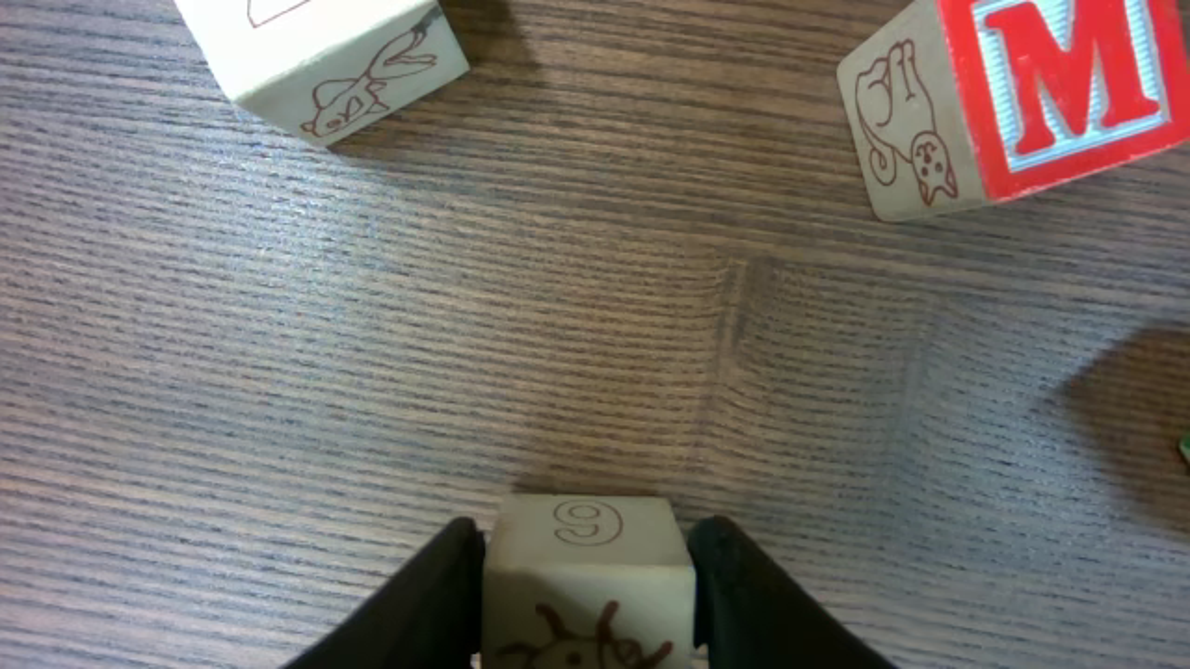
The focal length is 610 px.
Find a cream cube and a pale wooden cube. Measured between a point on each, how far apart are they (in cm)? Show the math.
Cream cube: pixel (324, 64), depth ≈ 8.1 cm
Pale wooden cube: pixel (588, 569), depth ≈ 8.1 cm
Difference in the image plane ≈ 7.7 cm
Depth difference = 8.1 - 8.1 = 0.0 cm
Straight-line distance = √(difference in the image plane² + depth difference²) = √(7.7² + 0.0²) = 7.7 cm
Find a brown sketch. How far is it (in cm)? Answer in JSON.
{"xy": [895, 103], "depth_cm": 9.3}
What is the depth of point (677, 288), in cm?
11.3
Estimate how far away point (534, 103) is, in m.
0.110
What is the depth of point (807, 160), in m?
0.111
